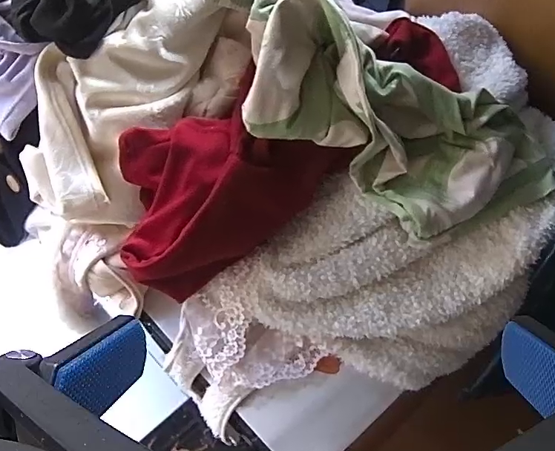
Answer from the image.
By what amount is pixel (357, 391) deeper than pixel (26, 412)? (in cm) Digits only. 47.4
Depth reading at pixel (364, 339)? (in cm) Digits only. 55.1
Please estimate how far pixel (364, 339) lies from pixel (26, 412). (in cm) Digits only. 50.2
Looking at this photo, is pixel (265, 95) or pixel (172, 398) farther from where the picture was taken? pixel (172, 398)
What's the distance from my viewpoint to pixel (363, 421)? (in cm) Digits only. 53.8
